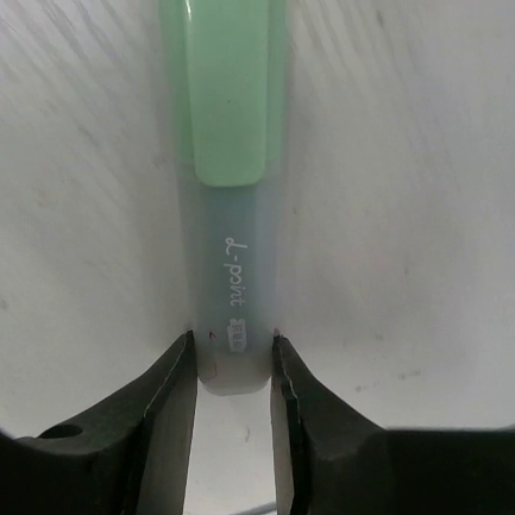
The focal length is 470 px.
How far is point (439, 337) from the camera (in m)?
0.152
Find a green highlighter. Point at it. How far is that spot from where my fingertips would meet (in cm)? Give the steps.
Where the fingertips would meet: pixel (235, 344), depth ≈ 14.9 cm
Green highlighter: pixel (224, 44), depth ≈ 8.6 cm
Forward = object depth − fingertip depth = 8.6 − 14.9 = -6.3 cm
Right of the fingertips ≈ 0.1 cm
Down from the fingertips ≈ -6.2 cm
Straight-line distance = √(forward² + right² + down²) = √((-6.3)² + 0.1² + (-6.2)²) = 8.8 cm
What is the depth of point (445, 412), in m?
0.179
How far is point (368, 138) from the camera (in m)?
0.109
